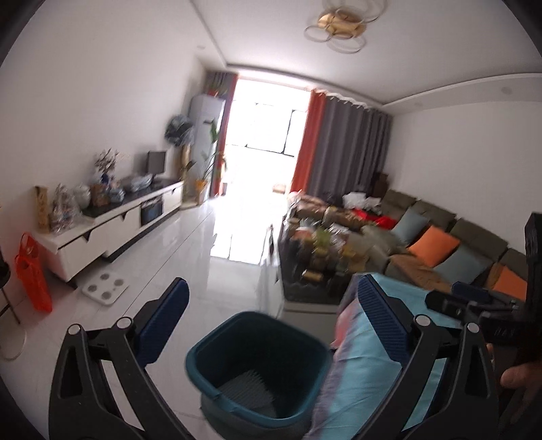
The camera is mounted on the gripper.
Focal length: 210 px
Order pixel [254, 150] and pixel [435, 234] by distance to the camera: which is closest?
pixel [435, 234]
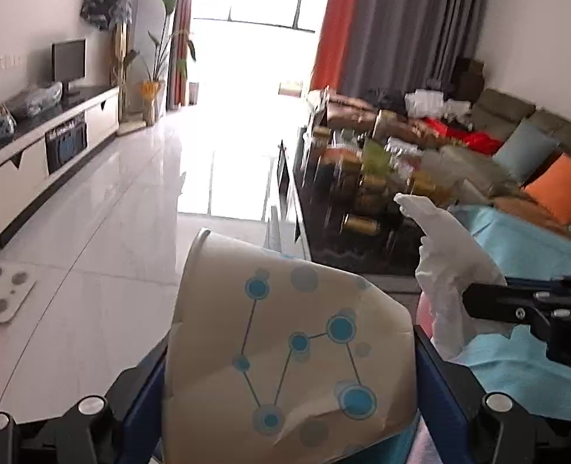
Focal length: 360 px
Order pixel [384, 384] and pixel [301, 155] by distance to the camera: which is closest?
pixel [384, 384]
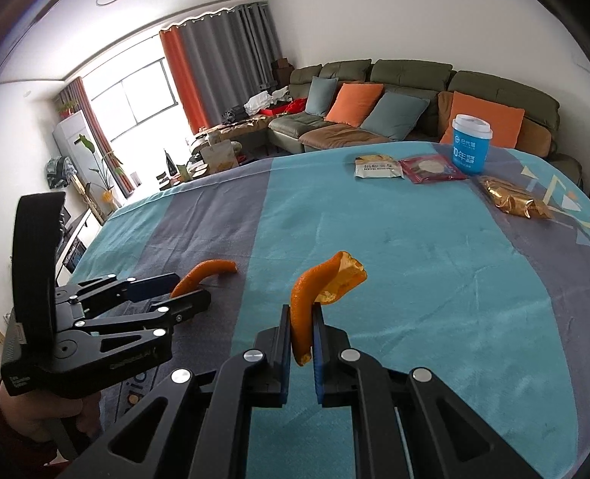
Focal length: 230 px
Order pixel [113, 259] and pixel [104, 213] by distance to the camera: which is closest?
pixel [113, 259]
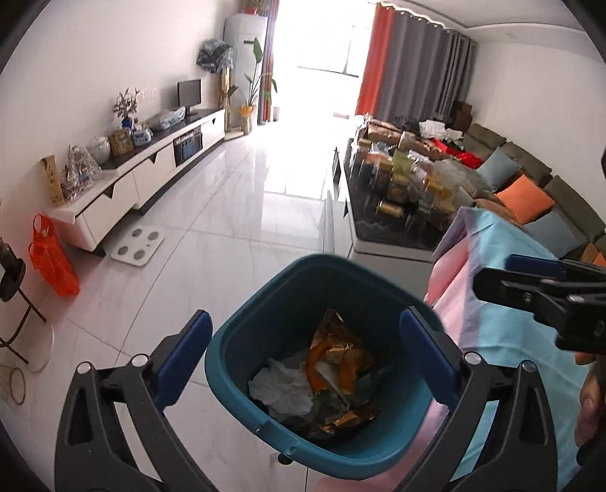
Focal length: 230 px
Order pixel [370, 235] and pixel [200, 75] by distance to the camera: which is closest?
pixel [370, 235]
